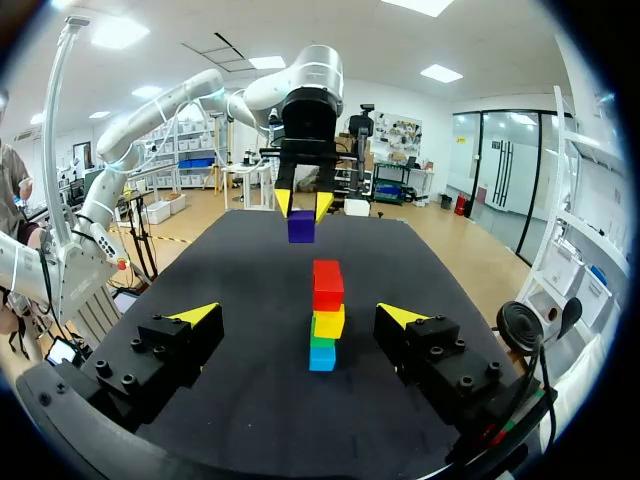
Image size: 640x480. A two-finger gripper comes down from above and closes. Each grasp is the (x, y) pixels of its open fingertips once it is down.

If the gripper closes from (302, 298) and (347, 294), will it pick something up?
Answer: Yes

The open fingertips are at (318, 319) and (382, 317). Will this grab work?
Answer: No

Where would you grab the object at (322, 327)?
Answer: [[303, 297], [347, 298]]

